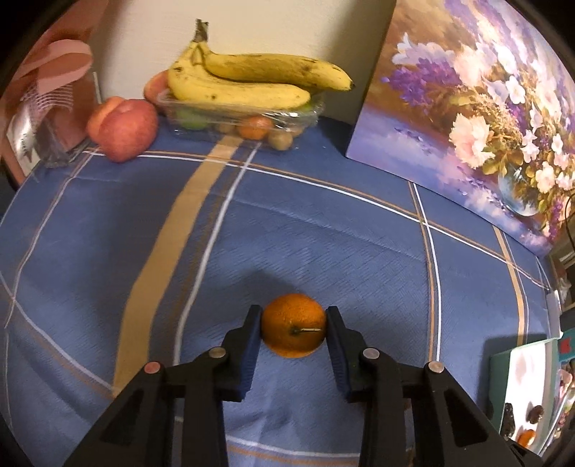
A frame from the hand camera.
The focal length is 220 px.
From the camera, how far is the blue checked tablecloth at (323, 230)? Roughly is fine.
Approximately 18 centimeters.
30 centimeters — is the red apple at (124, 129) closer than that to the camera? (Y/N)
Y
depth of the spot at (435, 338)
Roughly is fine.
Roughly 15 centimeters.
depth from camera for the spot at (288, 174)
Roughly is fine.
The camera is 20 centimeters from the spot at (288, 174).
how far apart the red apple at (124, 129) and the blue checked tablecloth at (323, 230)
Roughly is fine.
About 23 centimeters, straight-line.
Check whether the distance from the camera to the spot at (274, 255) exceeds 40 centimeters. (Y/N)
N
